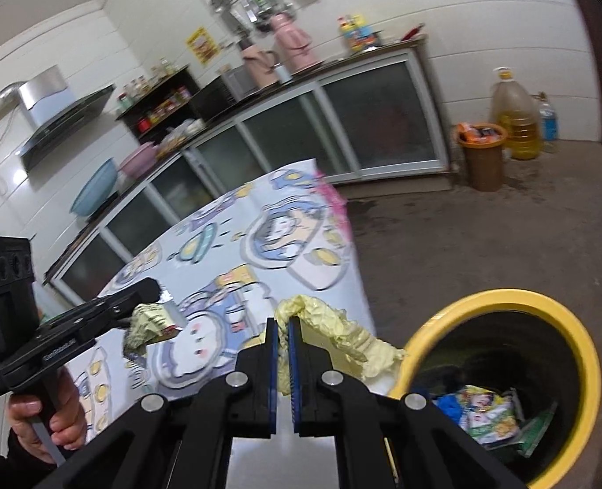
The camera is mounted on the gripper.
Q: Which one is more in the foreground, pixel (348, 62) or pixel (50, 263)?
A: Pixel (348, 62)
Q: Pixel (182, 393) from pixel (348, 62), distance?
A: Roughly 49.7 in
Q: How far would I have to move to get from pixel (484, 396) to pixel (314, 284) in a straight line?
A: Roughly 13.9 in
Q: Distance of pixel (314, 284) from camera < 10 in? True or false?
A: False
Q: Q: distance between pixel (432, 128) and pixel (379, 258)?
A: Roughly 25.0 in
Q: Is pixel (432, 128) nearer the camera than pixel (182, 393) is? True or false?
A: False
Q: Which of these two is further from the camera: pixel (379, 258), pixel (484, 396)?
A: Pixel (379, 258)
